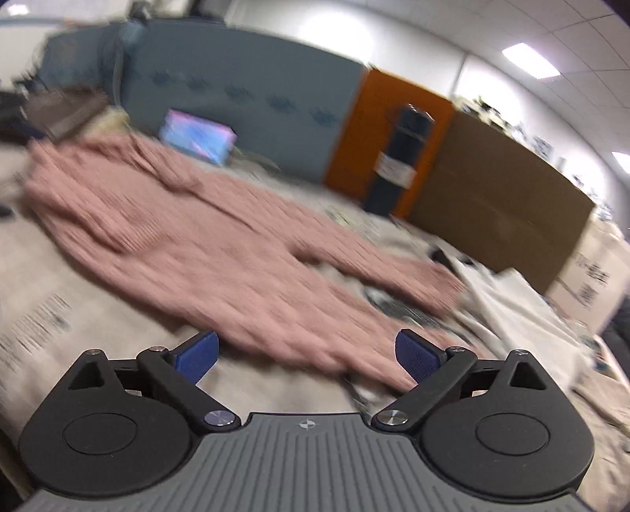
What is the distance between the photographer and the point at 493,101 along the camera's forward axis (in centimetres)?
279.4

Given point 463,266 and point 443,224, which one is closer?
point 463,266

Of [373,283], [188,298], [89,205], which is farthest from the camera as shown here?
[373,283]

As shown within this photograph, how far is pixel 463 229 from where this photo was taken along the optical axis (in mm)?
547

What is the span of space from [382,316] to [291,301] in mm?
78

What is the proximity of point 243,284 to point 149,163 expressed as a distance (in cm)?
25.4

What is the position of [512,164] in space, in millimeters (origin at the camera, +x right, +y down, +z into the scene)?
(412, -194, 456)

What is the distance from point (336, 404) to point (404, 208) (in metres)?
0.493

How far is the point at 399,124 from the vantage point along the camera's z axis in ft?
1.506

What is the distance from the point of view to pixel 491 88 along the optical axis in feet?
8.951

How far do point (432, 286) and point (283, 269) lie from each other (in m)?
0.171

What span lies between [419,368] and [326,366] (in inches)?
2.96

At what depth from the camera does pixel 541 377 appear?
62 mm

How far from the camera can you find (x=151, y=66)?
42.7 centimetres

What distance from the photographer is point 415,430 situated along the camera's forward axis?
55mm

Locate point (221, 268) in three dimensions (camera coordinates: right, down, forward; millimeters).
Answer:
(-63, 5, 212)

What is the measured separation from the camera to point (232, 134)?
47.2cm

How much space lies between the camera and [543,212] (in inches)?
17.96

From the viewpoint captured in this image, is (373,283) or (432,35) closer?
(373,283)

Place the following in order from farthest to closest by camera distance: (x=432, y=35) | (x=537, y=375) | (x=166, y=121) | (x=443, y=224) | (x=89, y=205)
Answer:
(x=432, y=35), (x=443, y=224), (x=166, y=121), (x=89, y=205), (x=537, y=375)

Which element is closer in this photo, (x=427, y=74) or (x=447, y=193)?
(x=447, y=193)

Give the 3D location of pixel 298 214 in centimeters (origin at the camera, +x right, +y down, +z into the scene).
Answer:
(-0.9, -5.7, 35.0)

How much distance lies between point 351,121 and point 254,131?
7.59 inches
